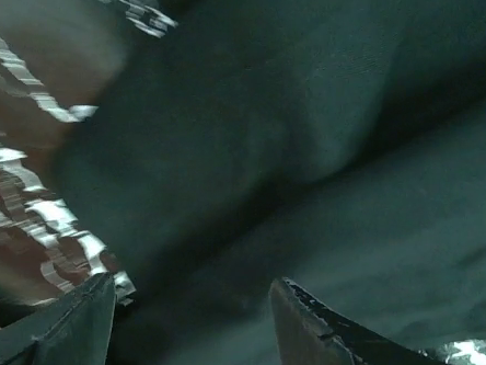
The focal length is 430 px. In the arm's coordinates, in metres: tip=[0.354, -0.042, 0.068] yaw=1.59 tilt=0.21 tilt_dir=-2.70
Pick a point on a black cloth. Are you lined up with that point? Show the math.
Black cloth: at (333, 128)
Spot straight below the gripper: (204, 199)
Error right in the picture ≈ 0.047 m
Error up in the picture ≈ 0.041 m
Picture right, in the arm's axes = (cos(yaw), sin(yaw)) = (cos(1.59), sin(1.59)) = (-0.019, 1.000)
Picture up, in the arm's axes = (-sin(yaw), cos(yaw)) = (-1.000, -0.019)
Move = error right × picture right + error up × picture up = 0.047 × (-0.019, 1.000) + 0.041 × (-1.000, -0.019) = (-0.042, 0.046) m
Goal = tip + move = (0.354, -0.042) + (-0.042, 0.046) = (0.312, 0.004) m
Length of the move = √((-0.042)² + 0.046²) = 0.062 m
Lined up (within 0.02 m)? 0.062 ≥ 0.02, so no
